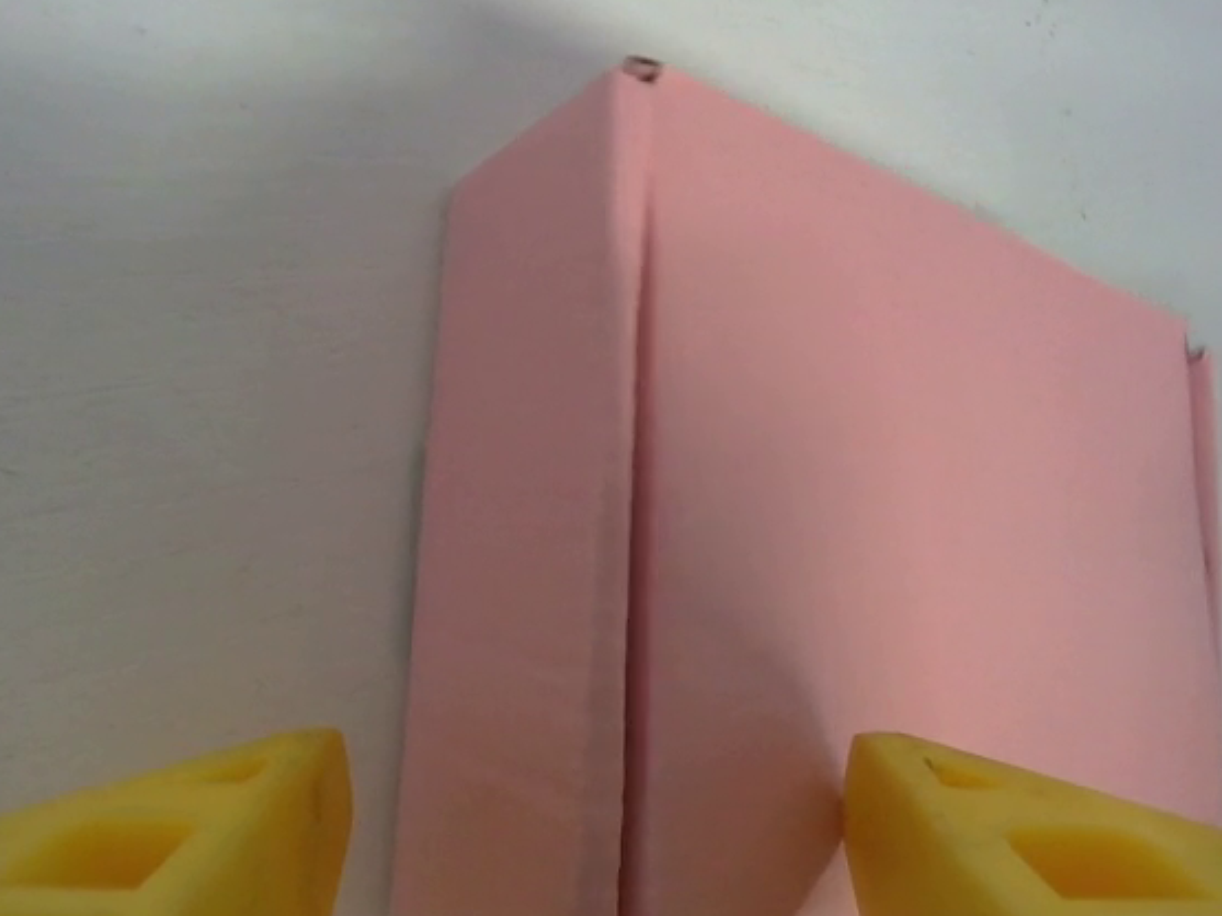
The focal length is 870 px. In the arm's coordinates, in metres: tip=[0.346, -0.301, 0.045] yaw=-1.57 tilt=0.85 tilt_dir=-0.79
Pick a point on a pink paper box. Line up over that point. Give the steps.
Pink paper box: at (804, 463)
Spot straight below the gripper: (599, 771)
Gap right in the picture: about 0.018 m
Gap up in the picture: about 0.033 m
Picture right, in the arm's axes = (cos(yaw), sin(yaw)) = (cos(-1.57), sin(-1.57)) = (0.001, -1.000)
Picture up, in the arm's axes = (-sin(yaw), cos(yaw)) = (1.000, 0.001)
Move = gap right * picture right + gap up * picture up = 0.018 * (0.001, -1.000) + 0.033 * (1.000, 0.001) = (0.033, -0.018) m
Target = tip + move = (0.346, -0.301) + (0.033, -0.018) = (0.379, -0.319) m
Length of the move = sqrt(0.033^2 + (-0.018)^2) = 0.038 m
Lined up already (within 0.02 m)? 0.038 >= 0.02, so no
